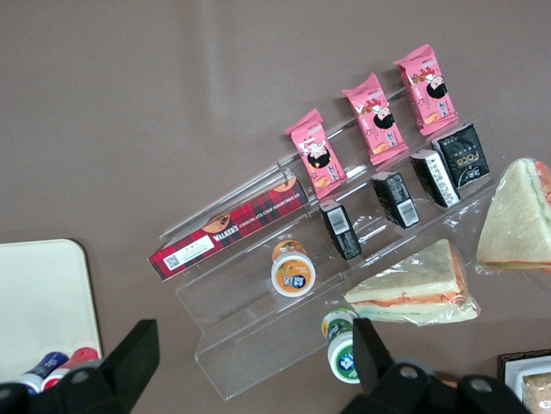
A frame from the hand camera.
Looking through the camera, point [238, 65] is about fifty-four centimetres away.
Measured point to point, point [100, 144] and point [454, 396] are sixty centimetres apart.
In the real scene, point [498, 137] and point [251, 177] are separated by forty-three centimetres, point to point.
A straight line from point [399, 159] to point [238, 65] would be thirty centimetres long.
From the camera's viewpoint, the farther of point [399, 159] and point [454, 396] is point [399, 159].
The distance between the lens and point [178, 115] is fifty-five centimetres.
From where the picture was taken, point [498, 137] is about fifty-six centimetres away.
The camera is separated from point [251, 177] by fifty-six centimetres.
